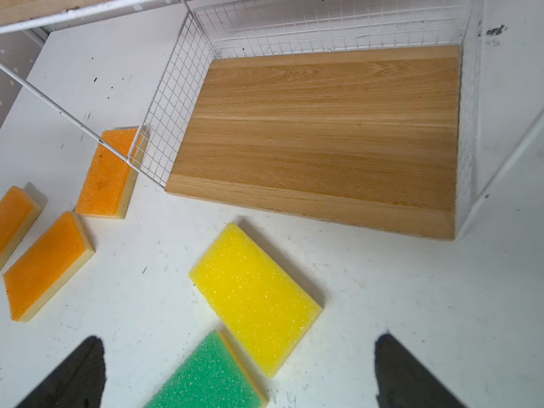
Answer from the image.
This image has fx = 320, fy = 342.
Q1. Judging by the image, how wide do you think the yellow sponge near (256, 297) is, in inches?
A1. 3

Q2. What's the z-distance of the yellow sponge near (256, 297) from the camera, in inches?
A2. 11

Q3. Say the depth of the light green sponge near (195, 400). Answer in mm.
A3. 266

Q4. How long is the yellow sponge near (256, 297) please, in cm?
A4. 11

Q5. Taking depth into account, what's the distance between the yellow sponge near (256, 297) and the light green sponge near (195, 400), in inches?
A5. 4

